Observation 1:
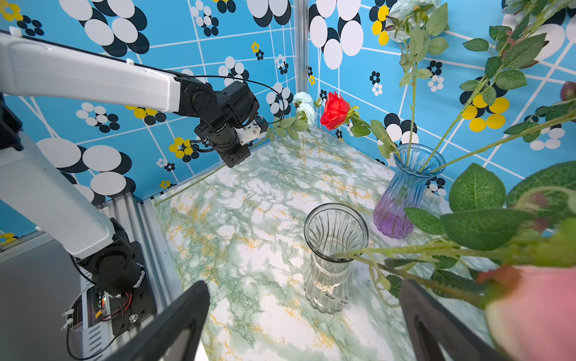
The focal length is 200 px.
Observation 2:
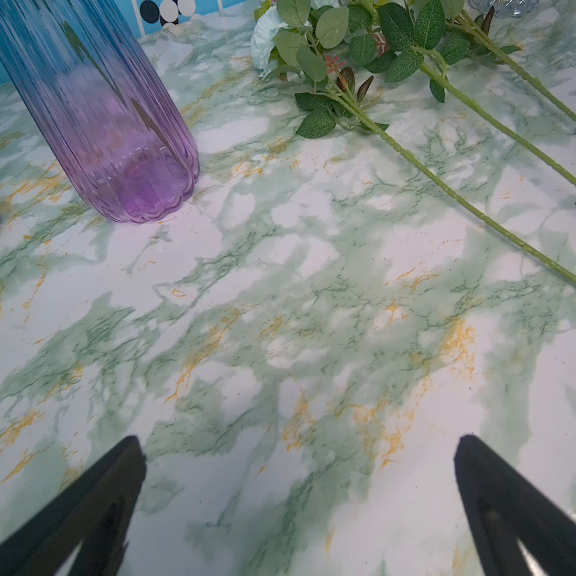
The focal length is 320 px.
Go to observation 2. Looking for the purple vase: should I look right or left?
Left

